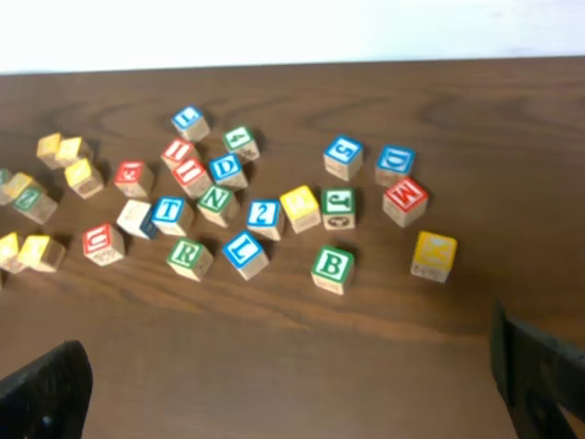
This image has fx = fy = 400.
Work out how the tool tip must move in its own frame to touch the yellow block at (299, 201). Right 1.9 cm; down 7.6 cm; forward 29.2 cm
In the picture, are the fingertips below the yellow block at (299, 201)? Yes
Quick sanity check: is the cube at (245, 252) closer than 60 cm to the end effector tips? Yes
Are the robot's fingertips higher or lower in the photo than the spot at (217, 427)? Higher
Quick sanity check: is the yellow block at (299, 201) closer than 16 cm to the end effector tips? No
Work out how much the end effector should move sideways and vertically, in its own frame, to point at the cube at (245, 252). Left 3.2 cm; down 11.4 cm
